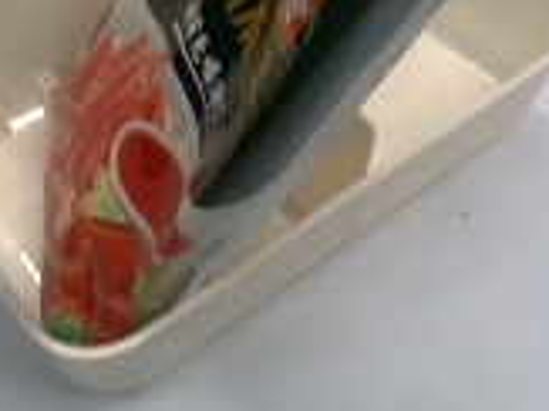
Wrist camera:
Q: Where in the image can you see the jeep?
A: not in frame
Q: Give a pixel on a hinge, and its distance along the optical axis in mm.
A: no hinge in view
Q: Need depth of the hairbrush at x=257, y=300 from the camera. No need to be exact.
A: hairbrush not visible
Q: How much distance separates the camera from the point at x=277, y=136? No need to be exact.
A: 146 millimetres
